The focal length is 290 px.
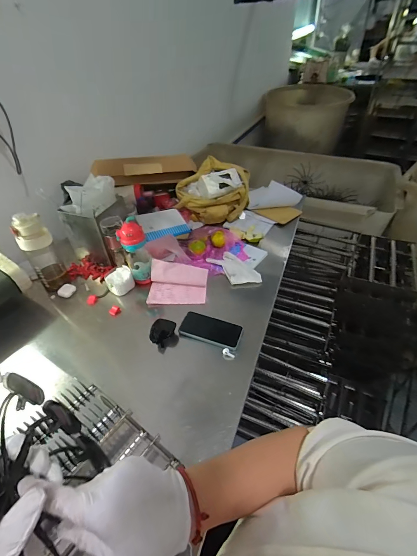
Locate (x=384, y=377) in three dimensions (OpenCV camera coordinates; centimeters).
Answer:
(82.5, 46.7, 134.5)

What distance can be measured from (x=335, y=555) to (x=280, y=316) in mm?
1009

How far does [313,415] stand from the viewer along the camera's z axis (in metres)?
1.10

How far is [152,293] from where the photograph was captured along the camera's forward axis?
2.881 ft

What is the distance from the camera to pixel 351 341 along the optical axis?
52.16 inches

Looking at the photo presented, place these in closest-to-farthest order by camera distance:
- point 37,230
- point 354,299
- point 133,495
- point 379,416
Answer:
point 133,495, point 37,230, point 354,299, point 379,416

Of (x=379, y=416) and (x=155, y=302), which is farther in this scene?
(x=379, y=416)

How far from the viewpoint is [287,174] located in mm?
1818

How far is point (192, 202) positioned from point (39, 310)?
63.4 centimetres

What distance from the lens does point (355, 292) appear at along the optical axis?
1.16 metres

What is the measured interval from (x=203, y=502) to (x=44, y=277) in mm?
812

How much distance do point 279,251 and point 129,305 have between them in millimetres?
639

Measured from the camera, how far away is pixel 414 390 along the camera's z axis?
1.31 m

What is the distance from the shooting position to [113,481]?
0.28 meters

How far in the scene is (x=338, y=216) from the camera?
4.840 ft

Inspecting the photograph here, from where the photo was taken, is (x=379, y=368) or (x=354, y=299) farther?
(x=379, y=368)

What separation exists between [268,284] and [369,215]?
0.55 m

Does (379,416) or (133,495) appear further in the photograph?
(379,416)

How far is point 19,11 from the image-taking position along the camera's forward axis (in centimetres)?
85.9

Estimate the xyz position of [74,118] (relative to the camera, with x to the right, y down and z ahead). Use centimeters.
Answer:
(-51.6, -61.3, 110.7)

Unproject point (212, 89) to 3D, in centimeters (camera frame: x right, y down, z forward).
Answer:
(2.8, -130.8, 200.0)

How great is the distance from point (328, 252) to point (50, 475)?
121.0 cm

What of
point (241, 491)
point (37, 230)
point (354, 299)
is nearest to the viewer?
point (241, 491)
